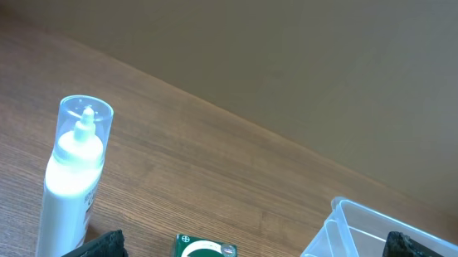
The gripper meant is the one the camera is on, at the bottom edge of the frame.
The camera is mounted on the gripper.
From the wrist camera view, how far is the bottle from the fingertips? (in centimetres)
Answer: 12.6
